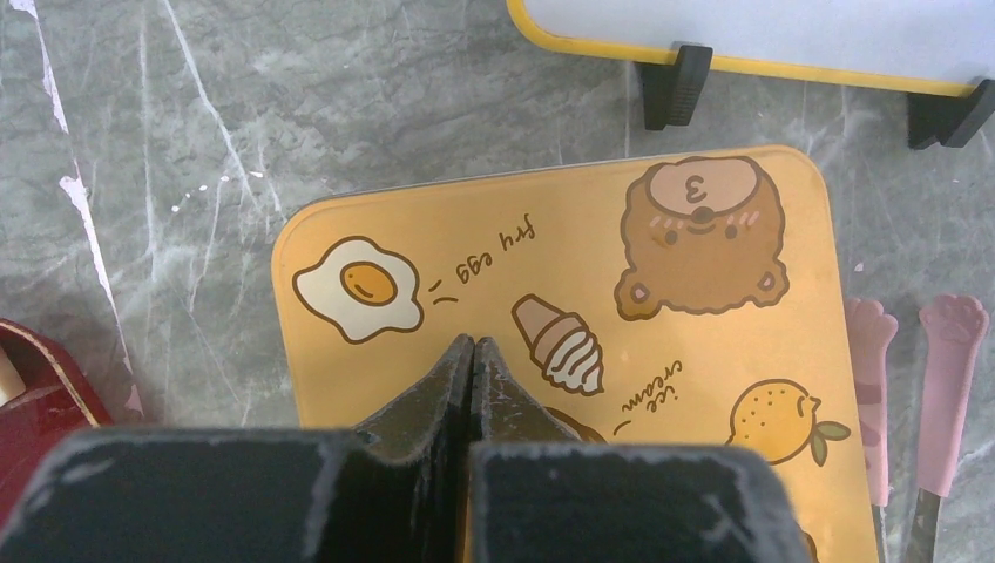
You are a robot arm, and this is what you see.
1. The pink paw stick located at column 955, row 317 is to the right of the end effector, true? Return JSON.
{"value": true}
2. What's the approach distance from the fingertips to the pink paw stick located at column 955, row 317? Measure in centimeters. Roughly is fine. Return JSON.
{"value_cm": 7}
